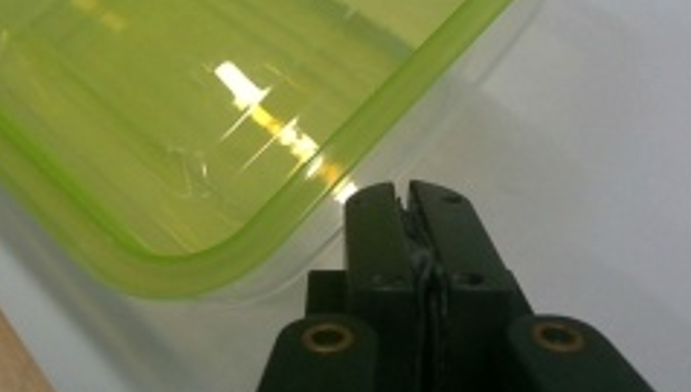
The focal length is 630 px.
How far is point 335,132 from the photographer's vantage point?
0.526ft

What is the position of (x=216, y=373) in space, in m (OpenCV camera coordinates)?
(-0.030, 0.042, 0.149)

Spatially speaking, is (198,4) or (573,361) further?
(198,4)

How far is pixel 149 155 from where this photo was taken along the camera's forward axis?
0.582 feet

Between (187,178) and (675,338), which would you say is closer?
(675,338)

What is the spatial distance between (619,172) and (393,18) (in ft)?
0.255

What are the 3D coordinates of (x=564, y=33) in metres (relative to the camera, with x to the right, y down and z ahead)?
(0.062, -0.046, 0.178)

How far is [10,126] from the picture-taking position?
0.186 m

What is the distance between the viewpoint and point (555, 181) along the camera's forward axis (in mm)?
159

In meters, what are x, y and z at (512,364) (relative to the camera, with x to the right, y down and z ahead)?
(0.018, 0.019, 0.069)

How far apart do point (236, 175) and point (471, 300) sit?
10.7cm

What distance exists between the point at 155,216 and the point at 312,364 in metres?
0.113

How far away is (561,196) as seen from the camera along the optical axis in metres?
0.157

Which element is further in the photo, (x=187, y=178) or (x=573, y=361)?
(x=187, y=178)

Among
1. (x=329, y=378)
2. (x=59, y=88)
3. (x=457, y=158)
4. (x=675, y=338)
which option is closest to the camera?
(x=329, y=378)

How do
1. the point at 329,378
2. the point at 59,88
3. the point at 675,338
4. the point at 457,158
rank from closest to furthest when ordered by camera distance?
1. the point at 329,378
2. the point at 675,338
3. the point at 457,158
4. the point at 59,88

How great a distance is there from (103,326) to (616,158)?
13.6 cm

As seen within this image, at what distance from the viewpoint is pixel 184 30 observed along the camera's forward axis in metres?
0.196

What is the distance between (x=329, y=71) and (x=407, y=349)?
4.69 inches

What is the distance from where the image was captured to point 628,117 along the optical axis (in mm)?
164

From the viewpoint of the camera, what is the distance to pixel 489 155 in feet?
0.538

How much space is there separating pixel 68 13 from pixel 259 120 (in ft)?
0.265

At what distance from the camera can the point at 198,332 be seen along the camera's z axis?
15.3cm
